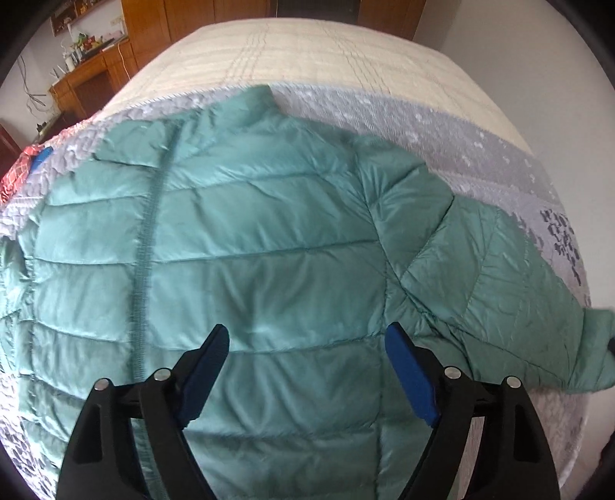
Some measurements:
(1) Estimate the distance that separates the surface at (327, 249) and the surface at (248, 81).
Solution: 288 millimetres
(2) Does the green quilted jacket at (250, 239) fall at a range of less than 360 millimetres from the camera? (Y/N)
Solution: Y
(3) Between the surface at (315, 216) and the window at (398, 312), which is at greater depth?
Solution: Not in the image
